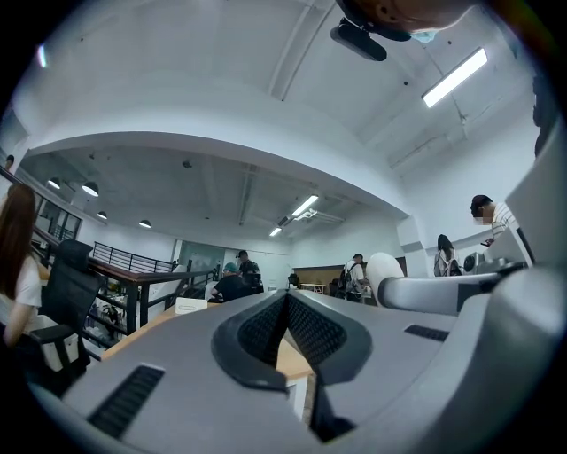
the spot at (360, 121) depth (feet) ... 5.8
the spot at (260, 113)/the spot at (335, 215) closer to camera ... spot at (260, 113)
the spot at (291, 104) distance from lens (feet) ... 5.1
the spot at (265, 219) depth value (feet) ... 19.3
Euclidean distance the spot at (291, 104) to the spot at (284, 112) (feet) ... 1.2
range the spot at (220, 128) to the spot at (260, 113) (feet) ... 1.9
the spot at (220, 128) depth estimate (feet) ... 3.3
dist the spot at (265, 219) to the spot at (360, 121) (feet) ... 16.1
